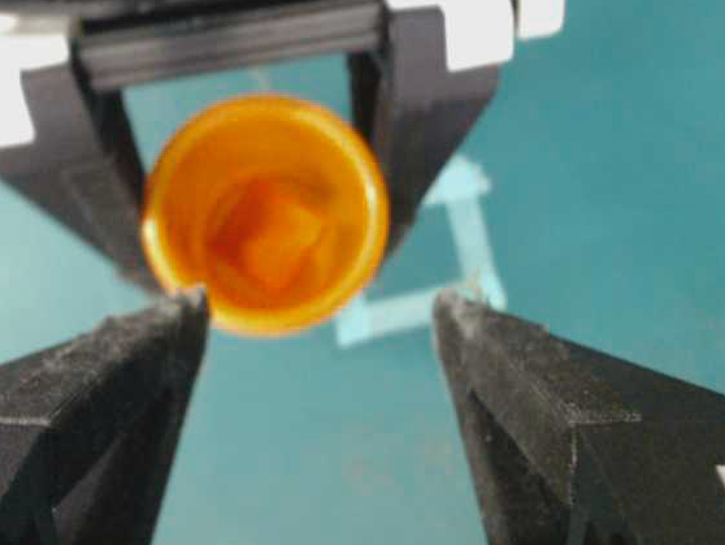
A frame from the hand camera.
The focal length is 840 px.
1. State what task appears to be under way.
A gripper seems to be moving a cup with something inside it over a table.
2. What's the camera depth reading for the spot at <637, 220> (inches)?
12.0
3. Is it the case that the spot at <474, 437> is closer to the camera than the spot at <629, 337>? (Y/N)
Y
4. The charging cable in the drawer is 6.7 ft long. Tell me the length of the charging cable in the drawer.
The charging cable in the drawer is 6.7 ft long.
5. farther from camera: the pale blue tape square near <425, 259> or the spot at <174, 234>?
pale blue tape square near <425, 259>
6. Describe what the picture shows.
An orange cup with an orange object inside is seen close up between dark gripper parts, above a teal surface marked with pale blue tape.
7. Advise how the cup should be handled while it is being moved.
Keep it upright and steady.
